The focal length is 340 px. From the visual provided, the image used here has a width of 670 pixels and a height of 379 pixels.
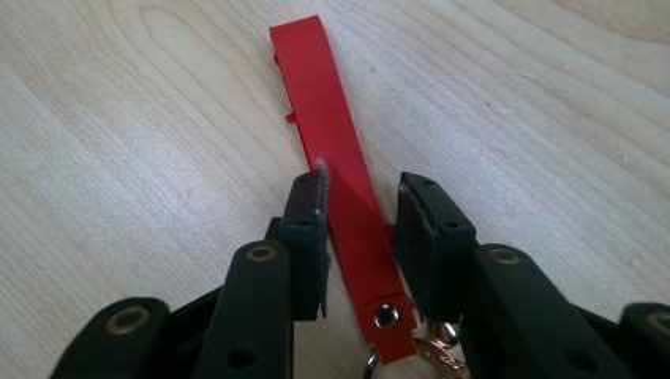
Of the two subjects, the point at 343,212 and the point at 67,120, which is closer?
the point at 343,212

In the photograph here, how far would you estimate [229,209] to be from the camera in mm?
111

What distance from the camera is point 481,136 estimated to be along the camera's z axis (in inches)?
4.46

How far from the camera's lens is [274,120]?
113 millimetres

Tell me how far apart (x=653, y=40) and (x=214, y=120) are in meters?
0.15

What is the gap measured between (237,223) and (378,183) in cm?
4.7

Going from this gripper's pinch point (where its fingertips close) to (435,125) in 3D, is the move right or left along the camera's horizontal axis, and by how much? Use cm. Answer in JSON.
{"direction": "right", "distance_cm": 2.4}

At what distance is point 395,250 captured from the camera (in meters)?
0.09

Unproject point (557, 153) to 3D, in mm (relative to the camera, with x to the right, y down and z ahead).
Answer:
(74, -12, 113)

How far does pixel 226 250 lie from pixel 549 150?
0.362 ft

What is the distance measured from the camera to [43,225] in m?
0.11

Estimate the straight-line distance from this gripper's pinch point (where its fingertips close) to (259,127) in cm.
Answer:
4.3

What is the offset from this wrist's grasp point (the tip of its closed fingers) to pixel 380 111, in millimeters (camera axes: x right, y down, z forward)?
(6, -32, 1)

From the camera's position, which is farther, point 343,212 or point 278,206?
point 278,206

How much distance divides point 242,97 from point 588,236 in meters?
0.12

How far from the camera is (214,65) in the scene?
11.5 centimetres

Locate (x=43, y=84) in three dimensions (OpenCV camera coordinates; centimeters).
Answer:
(-9.8, -3.5, 11.4)

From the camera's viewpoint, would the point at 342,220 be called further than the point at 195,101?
No

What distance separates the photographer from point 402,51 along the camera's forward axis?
115 mm

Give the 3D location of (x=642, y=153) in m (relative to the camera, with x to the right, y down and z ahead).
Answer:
(0.102, -0.012, 0.113)

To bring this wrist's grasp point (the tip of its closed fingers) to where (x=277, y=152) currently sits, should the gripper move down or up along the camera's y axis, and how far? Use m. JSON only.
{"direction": "up", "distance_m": 0.019}

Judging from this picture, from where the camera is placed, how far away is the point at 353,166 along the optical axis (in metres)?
0.09

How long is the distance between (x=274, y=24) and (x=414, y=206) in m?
0.08

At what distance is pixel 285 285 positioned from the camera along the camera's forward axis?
6.1cm

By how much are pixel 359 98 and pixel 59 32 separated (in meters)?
0.10
